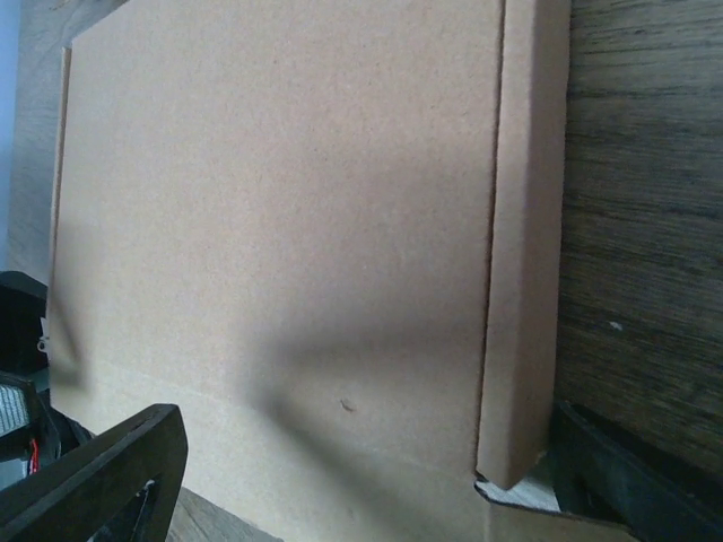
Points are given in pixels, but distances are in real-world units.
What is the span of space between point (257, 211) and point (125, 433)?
58 millimetres

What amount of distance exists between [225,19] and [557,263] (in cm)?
10.8

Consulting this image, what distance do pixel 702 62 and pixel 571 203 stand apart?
0.112 ft

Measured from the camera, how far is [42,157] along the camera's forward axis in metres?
0.45

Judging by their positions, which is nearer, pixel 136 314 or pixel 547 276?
pixel 547 276

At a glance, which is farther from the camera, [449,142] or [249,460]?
[249,460]

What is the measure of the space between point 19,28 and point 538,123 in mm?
690

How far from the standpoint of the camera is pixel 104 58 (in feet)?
0.56

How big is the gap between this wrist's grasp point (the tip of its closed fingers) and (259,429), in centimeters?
3.2

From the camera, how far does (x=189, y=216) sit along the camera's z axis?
131mm

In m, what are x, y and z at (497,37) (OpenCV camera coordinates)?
(0.024, -0.040, 0.076)

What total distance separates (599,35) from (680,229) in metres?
0.05

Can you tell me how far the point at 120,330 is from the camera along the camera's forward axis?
15.8 cm

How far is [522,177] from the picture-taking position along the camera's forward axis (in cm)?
7.3

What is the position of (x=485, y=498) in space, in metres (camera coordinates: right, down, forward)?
(0.022, 0.040, 0.076)

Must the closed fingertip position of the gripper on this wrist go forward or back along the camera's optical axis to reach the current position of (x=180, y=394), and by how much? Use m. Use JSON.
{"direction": "forward", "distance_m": 0.038}

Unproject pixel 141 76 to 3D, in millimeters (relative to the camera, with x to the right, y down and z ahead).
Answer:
(-75, -67, 150)

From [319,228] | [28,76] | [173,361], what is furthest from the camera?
[28,76]

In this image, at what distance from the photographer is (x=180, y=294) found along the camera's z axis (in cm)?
13.3

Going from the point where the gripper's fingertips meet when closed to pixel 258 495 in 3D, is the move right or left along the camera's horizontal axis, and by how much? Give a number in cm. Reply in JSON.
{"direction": "left", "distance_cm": 2.7}

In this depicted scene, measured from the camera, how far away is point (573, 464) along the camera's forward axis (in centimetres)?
8.9

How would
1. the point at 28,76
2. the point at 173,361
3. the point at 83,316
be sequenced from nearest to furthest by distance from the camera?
the point at 173,361
the point at 83,316
the point at 28,76

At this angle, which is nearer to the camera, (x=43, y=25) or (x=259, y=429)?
(x=259, y=429)

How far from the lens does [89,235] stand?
0.18 metres

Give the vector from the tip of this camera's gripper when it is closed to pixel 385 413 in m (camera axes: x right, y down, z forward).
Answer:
(0.004, -0.006, -0.007)

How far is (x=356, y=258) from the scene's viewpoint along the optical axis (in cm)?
9.3

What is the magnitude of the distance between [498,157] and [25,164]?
0.61 m
